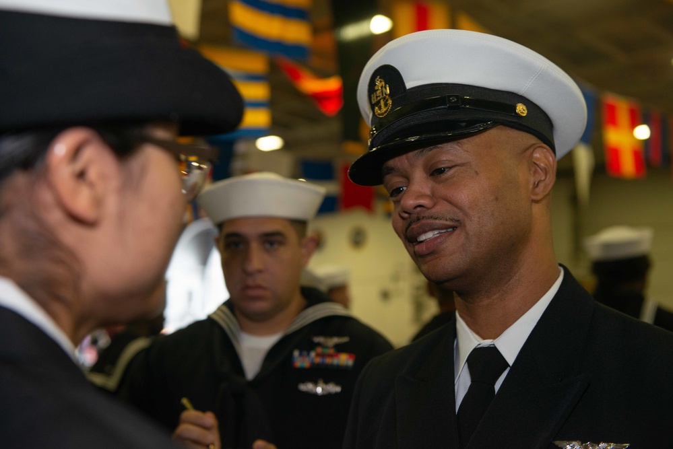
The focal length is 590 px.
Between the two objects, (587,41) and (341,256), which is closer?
(587,41)

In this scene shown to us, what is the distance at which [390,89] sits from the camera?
1.57 metres

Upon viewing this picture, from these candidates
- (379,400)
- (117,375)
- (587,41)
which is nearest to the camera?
(379,400)

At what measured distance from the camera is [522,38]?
23.0 ft

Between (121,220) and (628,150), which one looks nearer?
(121,220)

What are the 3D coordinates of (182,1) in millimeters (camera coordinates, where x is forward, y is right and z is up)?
(2672, -695, 1012)

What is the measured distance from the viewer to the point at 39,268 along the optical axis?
0.74m

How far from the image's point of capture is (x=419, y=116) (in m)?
1.47

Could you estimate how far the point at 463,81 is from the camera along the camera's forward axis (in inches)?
58.6

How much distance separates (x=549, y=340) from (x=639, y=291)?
289 centimetres

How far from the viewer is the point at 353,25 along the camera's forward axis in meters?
4.01

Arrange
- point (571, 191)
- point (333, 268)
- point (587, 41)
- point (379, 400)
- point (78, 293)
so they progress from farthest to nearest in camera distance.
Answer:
point (571, 191) > point (587, 41) > point (333, 268) > point (379, 400) > point (78, 293)

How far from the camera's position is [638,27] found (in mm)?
6703

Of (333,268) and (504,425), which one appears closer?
(504,425)

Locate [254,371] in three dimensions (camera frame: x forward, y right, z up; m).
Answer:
(2.59, -0.36, -0.65)

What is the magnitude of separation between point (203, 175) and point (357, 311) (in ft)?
43.3

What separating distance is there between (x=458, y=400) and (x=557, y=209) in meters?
13.4

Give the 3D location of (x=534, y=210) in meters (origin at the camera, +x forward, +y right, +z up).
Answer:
(1.52, 0.51, 0.04)

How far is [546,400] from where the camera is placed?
129 cm

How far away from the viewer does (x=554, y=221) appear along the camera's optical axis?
46.4 ft

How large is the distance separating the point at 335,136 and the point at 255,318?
9.20 m

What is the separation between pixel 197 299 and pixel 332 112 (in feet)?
8.83

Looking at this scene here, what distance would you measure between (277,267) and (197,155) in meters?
1.78
